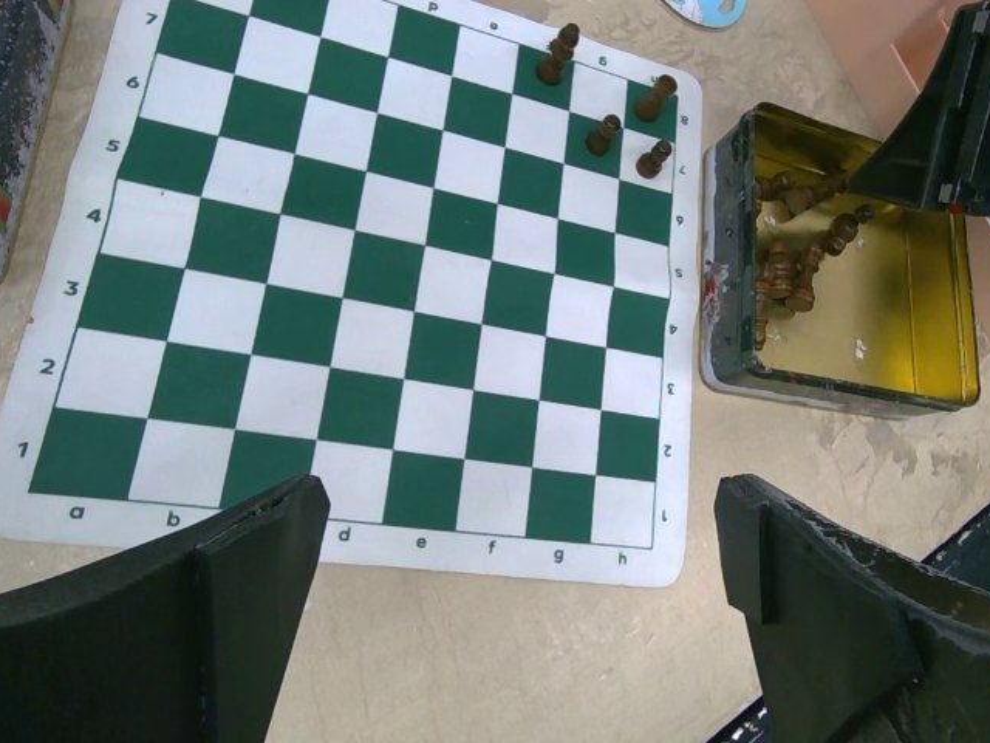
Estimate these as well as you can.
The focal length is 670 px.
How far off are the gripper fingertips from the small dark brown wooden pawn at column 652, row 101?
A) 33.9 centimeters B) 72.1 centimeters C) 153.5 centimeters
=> A
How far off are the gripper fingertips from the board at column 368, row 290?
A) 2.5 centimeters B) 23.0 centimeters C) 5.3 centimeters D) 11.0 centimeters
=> B
